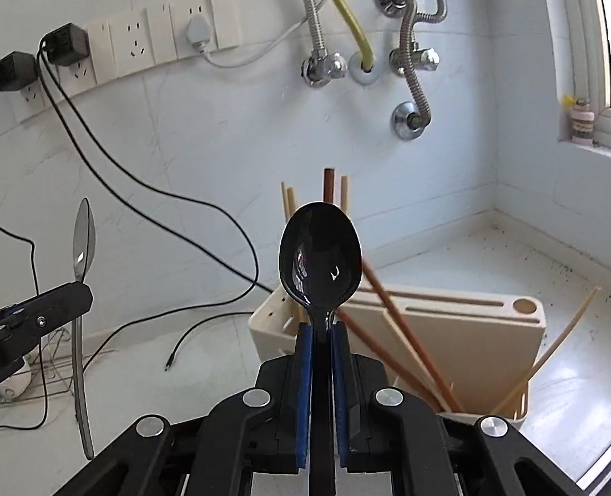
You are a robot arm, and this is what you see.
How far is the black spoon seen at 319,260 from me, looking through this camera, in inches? 5.2
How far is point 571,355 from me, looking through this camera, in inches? 12.7
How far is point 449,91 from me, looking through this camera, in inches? 20.2
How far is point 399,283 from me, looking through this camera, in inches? 21.7
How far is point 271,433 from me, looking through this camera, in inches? 2.8
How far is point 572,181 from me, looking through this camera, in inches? 17.1
